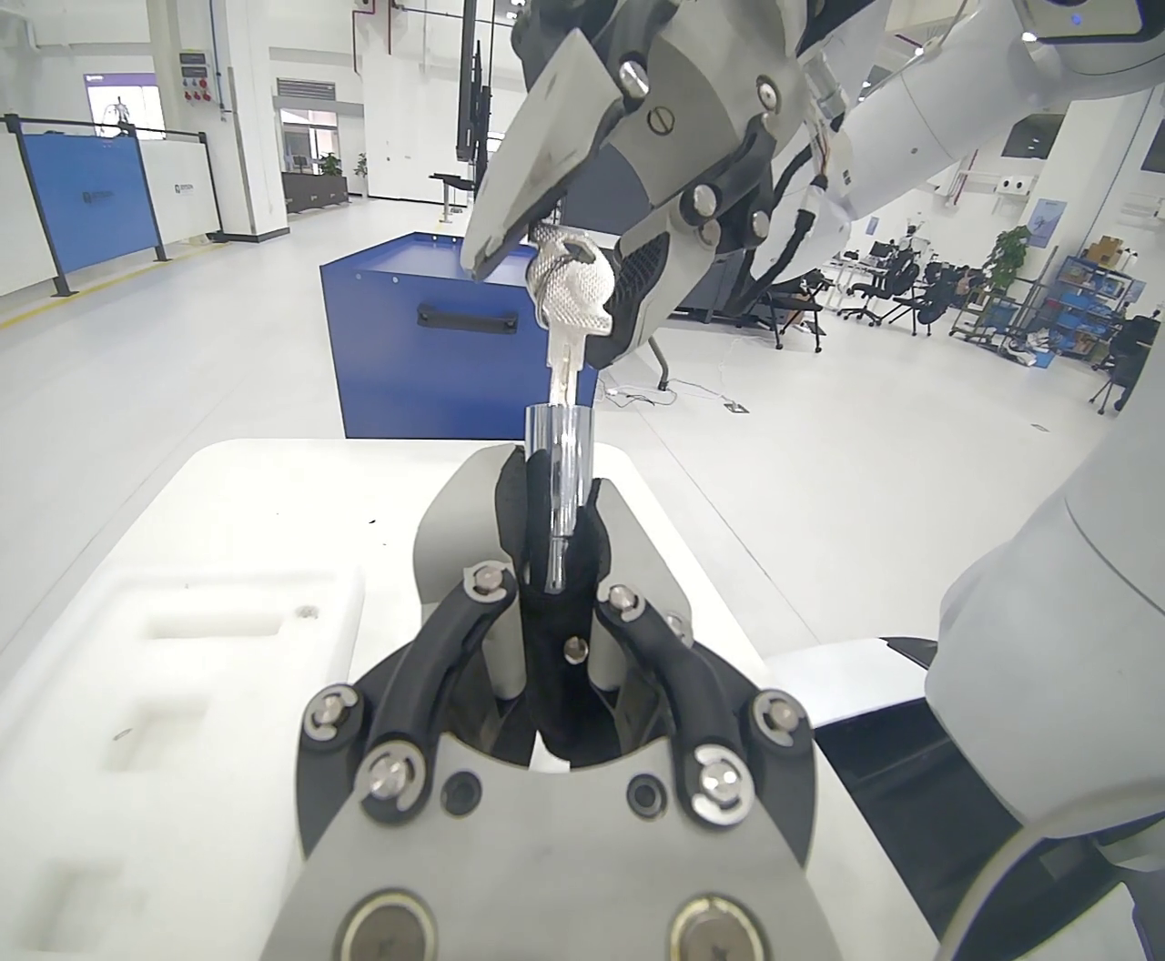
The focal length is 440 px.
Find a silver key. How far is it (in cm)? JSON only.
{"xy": [570, 290], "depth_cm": 11.1}
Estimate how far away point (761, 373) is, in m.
3.236
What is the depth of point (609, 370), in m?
2.873
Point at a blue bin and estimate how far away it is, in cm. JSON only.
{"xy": [426, 348], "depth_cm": 64.0}
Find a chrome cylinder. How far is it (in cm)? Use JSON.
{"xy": [561, 444], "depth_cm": 11.4}
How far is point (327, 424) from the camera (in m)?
1.823
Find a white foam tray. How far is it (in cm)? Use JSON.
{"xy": [136, 655], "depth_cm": 28.7}
